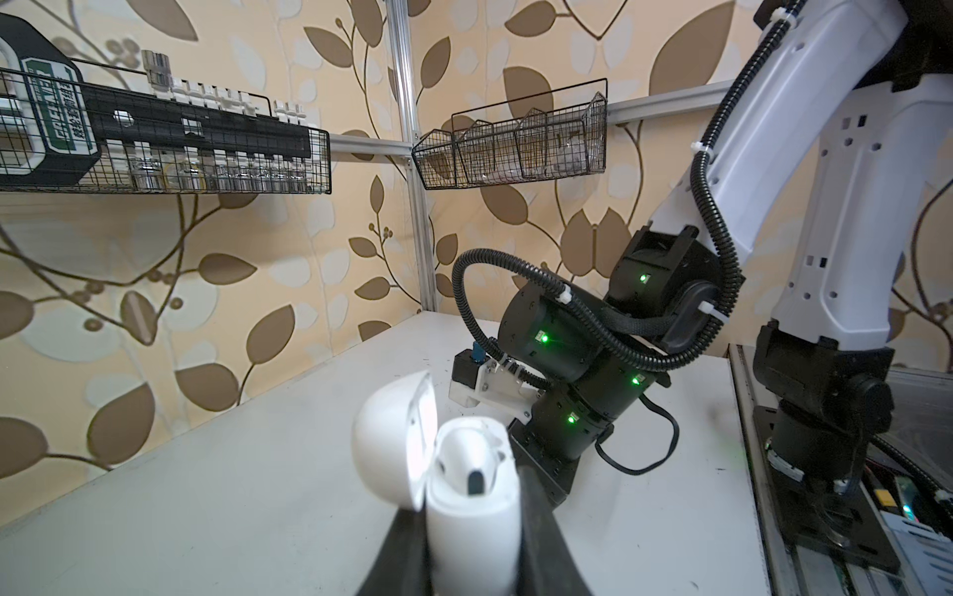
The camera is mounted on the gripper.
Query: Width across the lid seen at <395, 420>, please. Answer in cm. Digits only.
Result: 2.0
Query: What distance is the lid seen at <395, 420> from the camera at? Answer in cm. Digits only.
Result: 7.7
